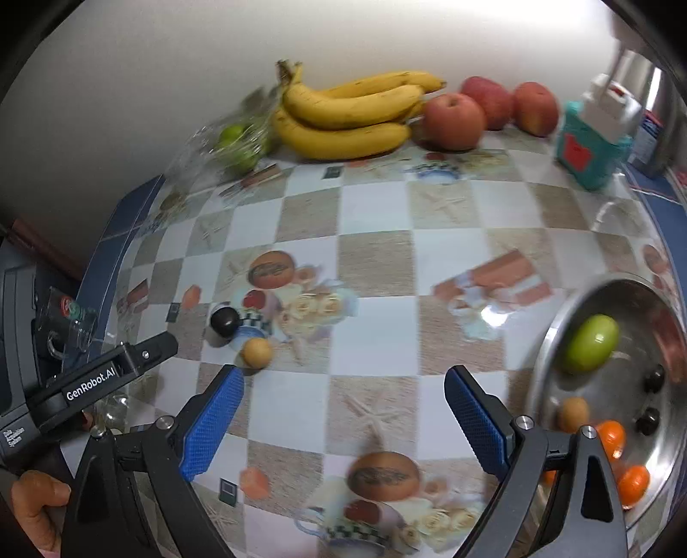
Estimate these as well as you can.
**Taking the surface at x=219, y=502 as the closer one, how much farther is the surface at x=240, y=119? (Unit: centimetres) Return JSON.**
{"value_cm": 17.8}

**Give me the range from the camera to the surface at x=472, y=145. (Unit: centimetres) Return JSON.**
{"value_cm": 23.4}

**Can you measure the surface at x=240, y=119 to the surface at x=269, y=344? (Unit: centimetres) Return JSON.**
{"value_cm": 37.5}

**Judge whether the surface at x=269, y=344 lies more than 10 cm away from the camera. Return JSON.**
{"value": true}

